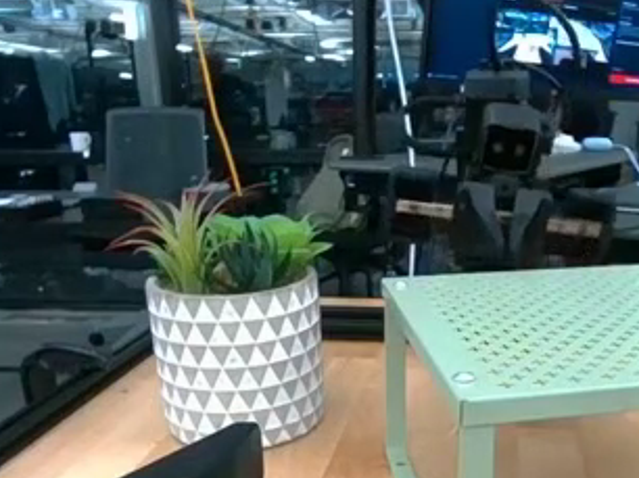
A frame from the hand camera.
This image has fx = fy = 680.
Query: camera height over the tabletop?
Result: 25.6 cm
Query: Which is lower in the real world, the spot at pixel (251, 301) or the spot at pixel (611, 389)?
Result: the spot at pixel (251, 301)
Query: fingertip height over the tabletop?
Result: 20.2 cm
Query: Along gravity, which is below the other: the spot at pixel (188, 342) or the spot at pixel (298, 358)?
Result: the spot at pixel (298, 358)
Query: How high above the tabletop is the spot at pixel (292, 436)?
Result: 0.0 cm
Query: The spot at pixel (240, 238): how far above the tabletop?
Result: 15.6 cm
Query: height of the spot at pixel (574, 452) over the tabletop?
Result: 0.0 cm
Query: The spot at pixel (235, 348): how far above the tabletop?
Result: 8.3 cm
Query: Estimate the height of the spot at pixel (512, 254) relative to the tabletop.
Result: 14.3 cm
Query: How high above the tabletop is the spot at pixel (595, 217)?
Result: 16.4 cm
